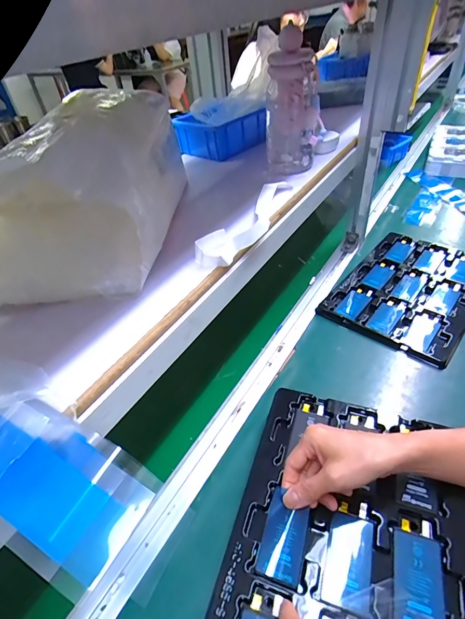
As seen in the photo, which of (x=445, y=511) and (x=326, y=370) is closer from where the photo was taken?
(x=445, y=511)

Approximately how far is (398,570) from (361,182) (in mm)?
635

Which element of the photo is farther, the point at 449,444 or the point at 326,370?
the point at 326,370

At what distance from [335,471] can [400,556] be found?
0.11 metres

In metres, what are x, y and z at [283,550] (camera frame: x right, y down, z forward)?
(0.051, 0.244, 0.357)

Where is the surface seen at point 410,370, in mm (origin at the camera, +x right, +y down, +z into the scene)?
(278, 95, 552)

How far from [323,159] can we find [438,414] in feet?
1.55

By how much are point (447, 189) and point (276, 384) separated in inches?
31.42

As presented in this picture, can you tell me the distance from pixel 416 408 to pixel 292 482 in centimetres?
24.2

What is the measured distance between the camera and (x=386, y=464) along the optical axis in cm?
34.0

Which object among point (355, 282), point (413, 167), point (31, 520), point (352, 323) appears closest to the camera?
point (31, 520)

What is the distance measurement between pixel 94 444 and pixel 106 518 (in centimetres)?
5.7

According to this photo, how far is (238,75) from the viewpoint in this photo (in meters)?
1.48

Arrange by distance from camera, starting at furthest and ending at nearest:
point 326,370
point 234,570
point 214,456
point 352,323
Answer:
point 352,323, point 326,370, point 214,456, point 234,570

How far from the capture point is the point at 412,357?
57.1 cm

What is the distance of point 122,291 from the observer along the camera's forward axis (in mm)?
372

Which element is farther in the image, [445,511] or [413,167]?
[413,167]

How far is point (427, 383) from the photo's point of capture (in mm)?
532

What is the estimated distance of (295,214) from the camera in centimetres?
52.1

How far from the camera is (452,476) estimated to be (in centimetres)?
36.3

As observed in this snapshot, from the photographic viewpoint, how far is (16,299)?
37.4cm

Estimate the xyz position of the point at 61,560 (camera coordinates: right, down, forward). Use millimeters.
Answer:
(-98, 144, 202)

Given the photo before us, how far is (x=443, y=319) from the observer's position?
2.013 feet
